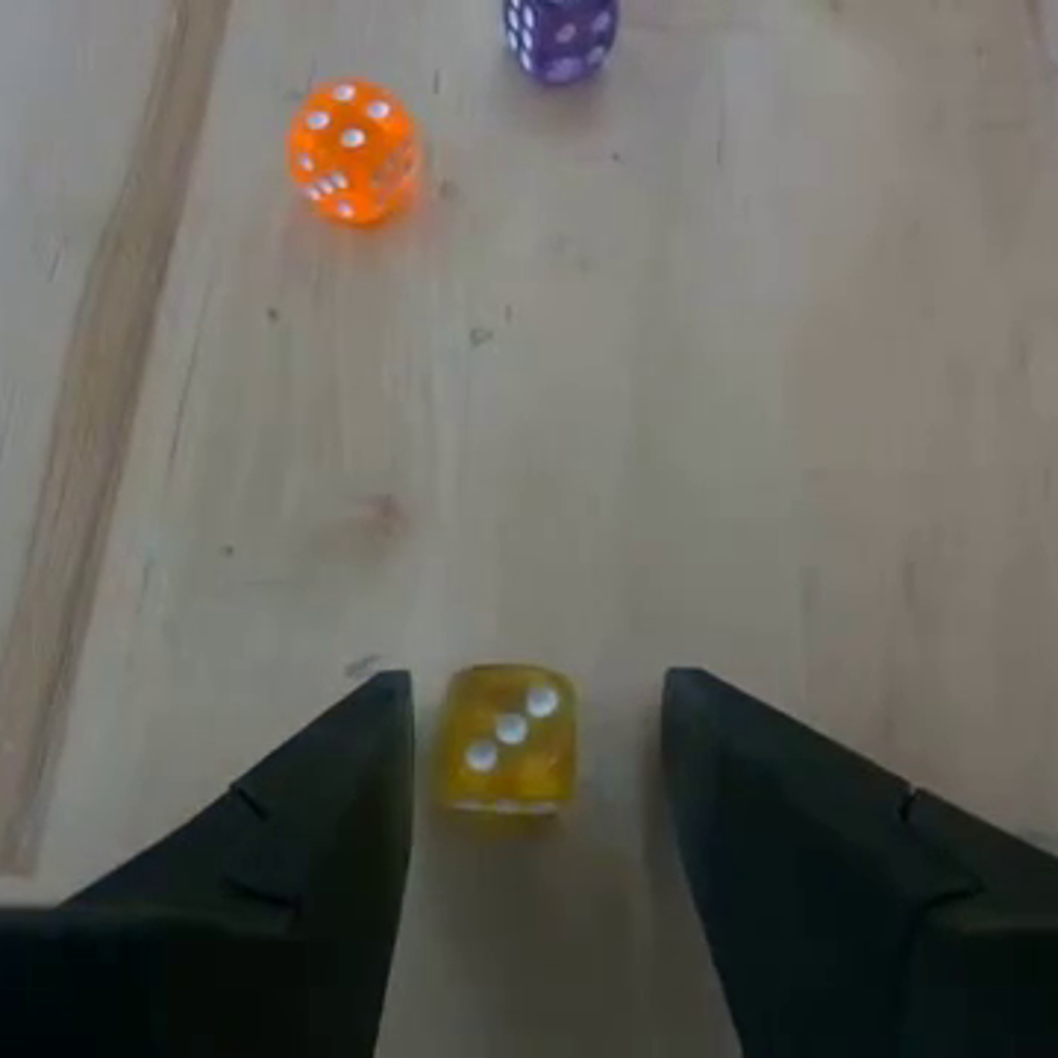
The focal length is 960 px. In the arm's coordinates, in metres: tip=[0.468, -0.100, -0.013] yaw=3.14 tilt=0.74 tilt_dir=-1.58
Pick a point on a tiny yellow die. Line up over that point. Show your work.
Tiny yellow die: at (509, 733)
Spot straight below the gripper: (546, 703)
Offset right in the image ~ -0.004 m
Offset up in the image ~ -0.004 m
Image right, in the arm's axes = (cos(yaw), sin(yaw)) = (cos(3.14), sin(3.14)) = (-1.000, 0.002)
Image up, in the arm's axes = (-sin(yaw), cos(yaw)) = (-0.002, -1.000)
Move = offset right * image right + offset up * image up = -0.004 * (-1.000, 0.002) + (-0.004) * (-0.002, -1.000) = (0.004, 0.004) m
New position = tip + move = (0.468, -0.100) + (0.004, 0.004) = (0.472, -0.096) m
Distance to move = sqrt(0.004**2 + 0.004**2) = 0.006 m
Lined up already (within 0.02 m)? 0.006 < 0.02, so yes
